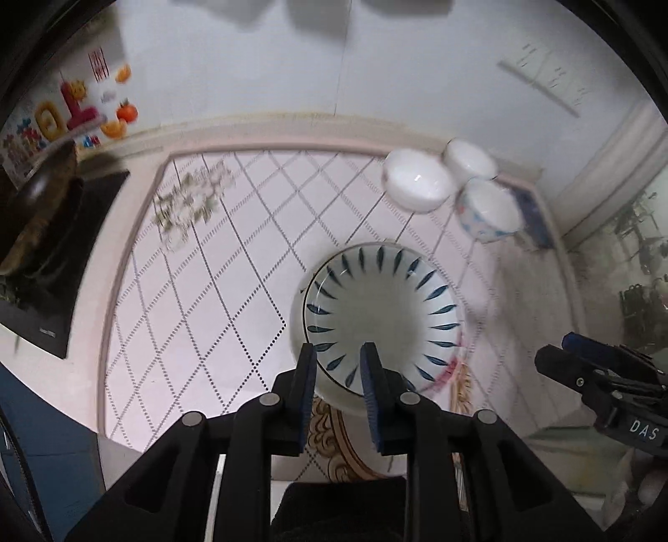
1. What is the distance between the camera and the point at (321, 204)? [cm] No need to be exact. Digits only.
37
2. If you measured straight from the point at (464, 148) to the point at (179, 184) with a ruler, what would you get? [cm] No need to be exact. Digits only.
53
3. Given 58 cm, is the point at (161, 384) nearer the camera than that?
yes
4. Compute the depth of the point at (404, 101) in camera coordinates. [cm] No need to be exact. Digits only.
36
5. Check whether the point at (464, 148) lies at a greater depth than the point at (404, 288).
yes
